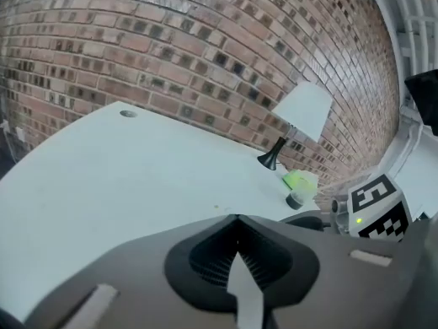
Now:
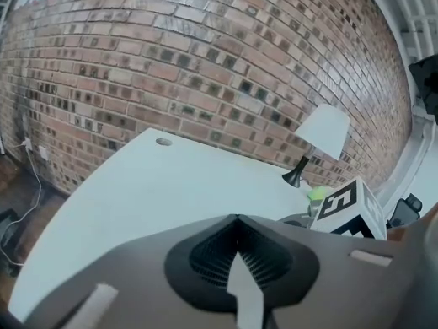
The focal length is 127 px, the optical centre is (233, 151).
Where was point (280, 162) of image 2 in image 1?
[258, 144]
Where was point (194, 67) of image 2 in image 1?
[166, 38]
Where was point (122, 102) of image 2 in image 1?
[94, 75]
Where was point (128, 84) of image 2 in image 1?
[100, 57]
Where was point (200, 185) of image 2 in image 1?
[154, 155]
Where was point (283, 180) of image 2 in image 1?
[258, 163]
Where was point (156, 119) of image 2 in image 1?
[125, 92]
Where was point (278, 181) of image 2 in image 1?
[253, 164]
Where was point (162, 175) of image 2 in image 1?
[116, 142]
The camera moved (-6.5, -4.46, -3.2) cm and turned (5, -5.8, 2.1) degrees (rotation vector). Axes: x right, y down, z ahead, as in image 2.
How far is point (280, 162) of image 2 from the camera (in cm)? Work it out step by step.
In image 1: (258, 144)
Lens distortion: small
Without the rotation = (258, 144) rotated by (-5, 5.8, -2.1) degrees = (272, 154)
Shift in x = 272 - 280 = -8 px, too small to triangulate
Depth ~ 68.4 cm
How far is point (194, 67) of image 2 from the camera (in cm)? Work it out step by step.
In image 1: (166, 38)
Lens distortion: too large to triangulate
Depth ~ 40.9 cm
